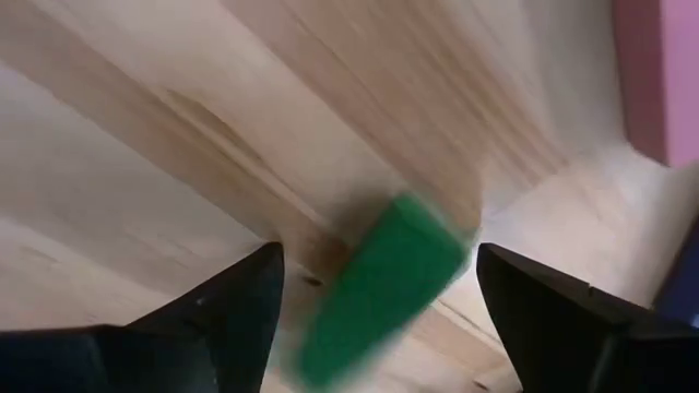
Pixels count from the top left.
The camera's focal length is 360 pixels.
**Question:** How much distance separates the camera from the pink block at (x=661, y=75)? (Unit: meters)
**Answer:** 0.076 m

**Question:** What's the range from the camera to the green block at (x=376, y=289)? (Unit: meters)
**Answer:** 0.113 m

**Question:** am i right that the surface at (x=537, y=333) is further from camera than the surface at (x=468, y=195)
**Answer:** No

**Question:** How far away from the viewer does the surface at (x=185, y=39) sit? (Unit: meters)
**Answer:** 0.079 m

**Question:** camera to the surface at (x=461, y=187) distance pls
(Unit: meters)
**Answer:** 0.104 m

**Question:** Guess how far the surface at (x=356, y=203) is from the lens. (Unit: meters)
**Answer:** 0.105 m

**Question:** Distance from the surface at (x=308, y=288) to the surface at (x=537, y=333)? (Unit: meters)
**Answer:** 0.072 m

